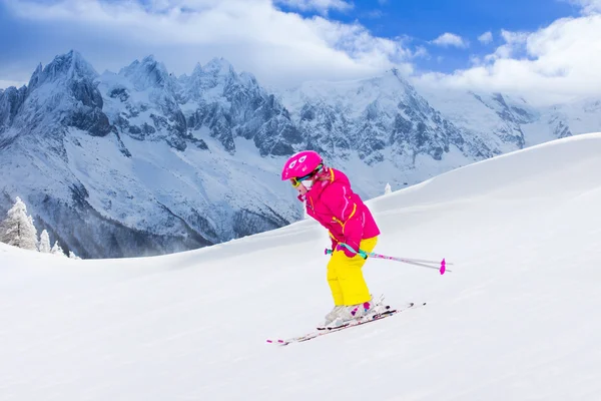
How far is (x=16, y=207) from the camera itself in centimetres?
4806

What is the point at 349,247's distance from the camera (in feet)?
20.2

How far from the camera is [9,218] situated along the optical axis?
4756cm

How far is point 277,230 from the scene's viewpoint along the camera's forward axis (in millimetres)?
17297

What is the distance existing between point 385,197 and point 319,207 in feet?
39.2

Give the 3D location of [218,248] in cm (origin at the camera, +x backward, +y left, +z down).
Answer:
(-1630, 232, 135)

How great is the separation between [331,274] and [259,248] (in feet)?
28.8

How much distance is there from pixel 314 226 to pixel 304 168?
409 inches

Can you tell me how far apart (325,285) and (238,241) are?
6.79 metres

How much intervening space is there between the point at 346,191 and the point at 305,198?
541mm

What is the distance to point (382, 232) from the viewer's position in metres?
14.6

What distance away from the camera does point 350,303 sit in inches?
249

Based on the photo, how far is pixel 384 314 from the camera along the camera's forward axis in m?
6.28

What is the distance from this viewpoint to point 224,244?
1636 cm

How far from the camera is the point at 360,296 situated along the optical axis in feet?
20.7

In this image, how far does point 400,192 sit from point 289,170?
11.9 metres

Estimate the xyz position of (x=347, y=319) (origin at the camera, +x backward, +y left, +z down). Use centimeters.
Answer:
(-634, -51, 131)

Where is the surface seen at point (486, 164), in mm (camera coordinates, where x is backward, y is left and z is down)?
(-17438, -5641, -1080)
